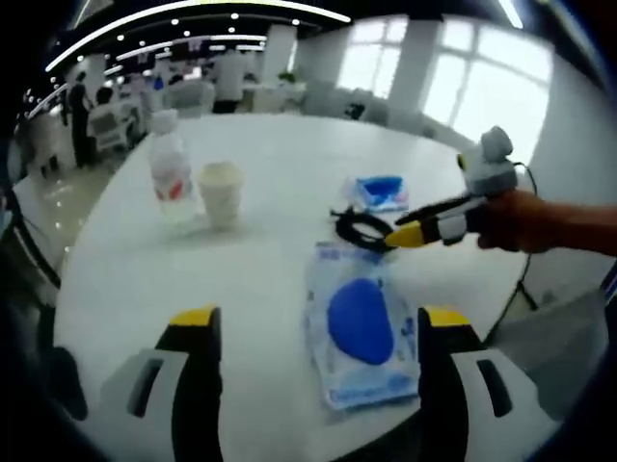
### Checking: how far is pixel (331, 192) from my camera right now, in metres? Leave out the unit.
0.422

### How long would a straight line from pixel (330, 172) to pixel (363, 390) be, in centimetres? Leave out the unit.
45.6

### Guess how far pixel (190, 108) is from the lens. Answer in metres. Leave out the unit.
1.599

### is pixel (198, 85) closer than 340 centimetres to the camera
yep

